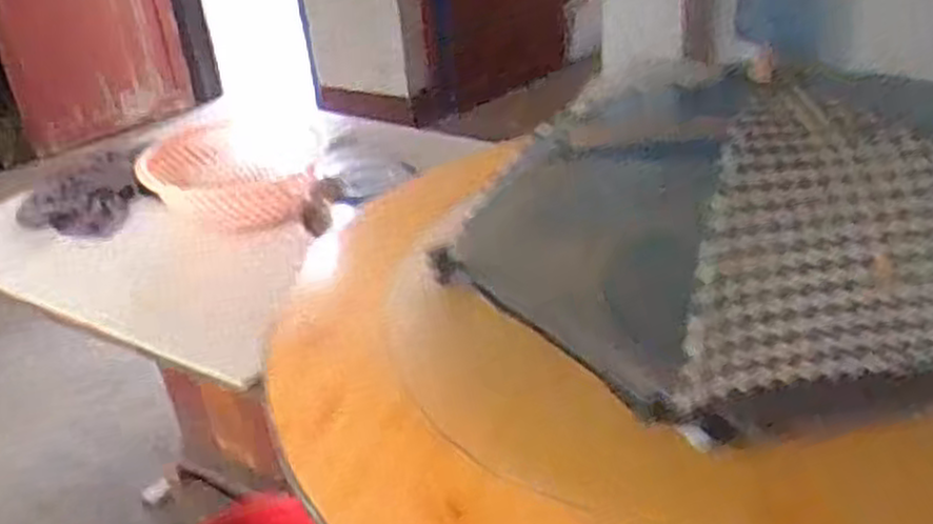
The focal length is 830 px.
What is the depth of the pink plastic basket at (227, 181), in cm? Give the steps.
Edges: (133, 171), (315, 179)
Real size ≈ 33.5 cm
Size in pixels = √((315 - 133)² + (179 - 171)²) = 182 px
Depth = focal length × real size / size in pixels = 830 × 33.5 / 182 = 152.8 cm
